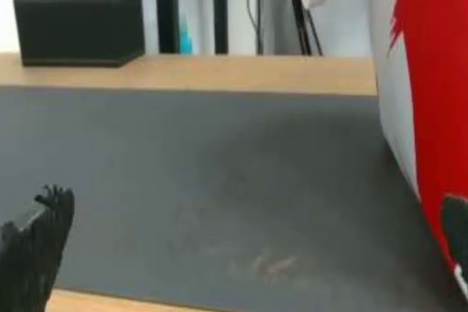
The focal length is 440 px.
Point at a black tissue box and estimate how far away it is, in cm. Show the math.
Location: (79, 26)
Edges: (18, 32), (143, 26)
Apparent size = √((143 − 18)² + (32 − 26)²) = 125 px
Actual size ≈ 22.8 cm
Depth = focal length × actual size / apparent size = 440 × 22.8 / 125 = 80.3 cm
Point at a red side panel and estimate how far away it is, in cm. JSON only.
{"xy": [457, 23], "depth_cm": 20.7}
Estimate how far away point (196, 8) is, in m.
1.520
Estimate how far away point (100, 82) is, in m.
0.708
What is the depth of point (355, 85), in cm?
63.9
